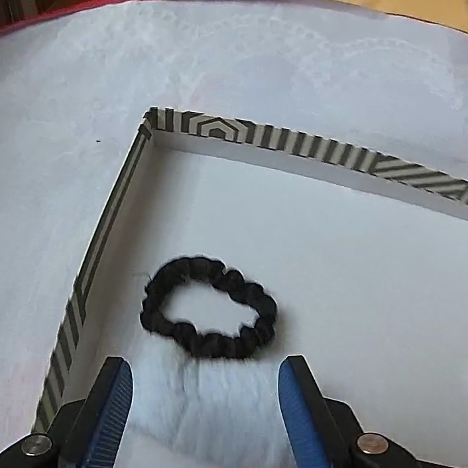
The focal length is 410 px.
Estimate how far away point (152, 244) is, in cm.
23.1
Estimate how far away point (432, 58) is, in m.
0.27
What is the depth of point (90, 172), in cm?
25.3
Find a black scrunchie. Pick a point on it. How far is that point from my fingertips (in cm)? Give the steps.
Where the fingertips would meet: at (205, 367), depth ≈ 13.1 cm
Black scrunchie: at (181, 270), depth ≈ 21.3 cm
Ahead = object depth − fingertip depth = 21.3 − 13.1 = 8.2 cm
Right of the fingertips ≈ -1.2 cm
Down from the fingertips ≈ -3.0 cm
Straight-line distance = √(ahead² + right² + down²) = √(8.2² + (-1.2)² + (-3.0)²) = 8.8 cm
